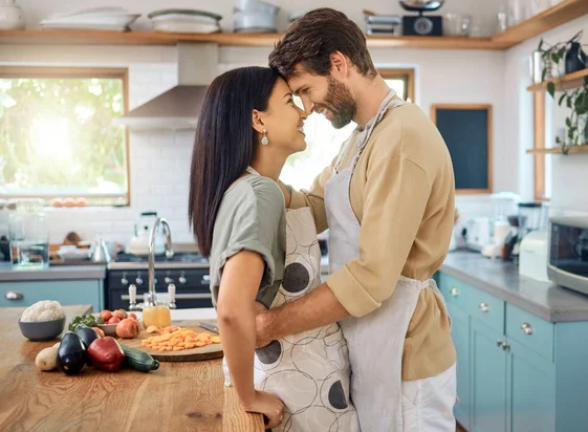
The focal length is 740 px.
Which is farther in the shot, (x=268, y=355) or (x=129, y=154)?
(x=129, y=154)

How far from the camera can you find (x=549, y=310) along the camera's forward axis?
9.80ft

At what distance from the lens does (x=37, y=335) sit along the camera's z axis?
251cm

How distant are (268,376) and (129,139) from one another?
12.1ft

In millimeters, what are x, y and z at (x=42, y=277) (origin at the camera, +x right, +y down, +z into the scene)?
(-1524, 372, 4475)

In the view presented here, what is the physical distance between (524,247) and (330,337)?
2299 millimetres

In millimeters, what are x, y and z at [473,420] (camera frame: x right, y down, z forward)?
(978, 1118, 4015)

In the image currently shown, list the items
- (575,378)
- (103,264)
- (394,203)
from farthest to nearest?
1. (103,264)
2. (575,378)
3. (394,203)

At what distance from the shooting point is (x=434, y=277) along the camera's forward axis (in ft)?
15.6

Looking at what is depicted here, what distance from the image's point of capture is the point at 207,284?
4.59 m

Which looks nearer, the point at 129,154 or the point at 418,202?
the point at 418,202

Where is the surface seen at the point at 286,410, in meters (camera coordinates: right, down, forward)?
(-0.02, 0.48, 1.80)

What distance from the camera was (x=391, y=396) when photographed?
1.86m

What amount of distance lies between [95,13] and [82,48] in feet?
1.46

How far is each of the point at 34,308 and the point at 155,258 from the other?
237cm

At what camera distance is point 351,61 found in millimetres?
1995

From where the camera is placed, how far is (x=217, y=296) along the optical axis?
1.75 meters

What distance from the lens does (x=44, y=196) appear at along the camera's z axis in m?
5.29

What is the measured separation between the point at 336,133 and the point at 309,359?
373 centimetres

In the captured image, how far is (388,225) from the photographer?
175cm

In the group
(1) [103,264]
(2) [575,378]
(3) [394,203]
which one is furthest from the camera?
(1) [103,264]

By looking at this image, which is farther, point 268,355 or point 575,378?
point 575,378

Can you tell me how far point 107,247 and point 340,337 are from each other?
3420 mm
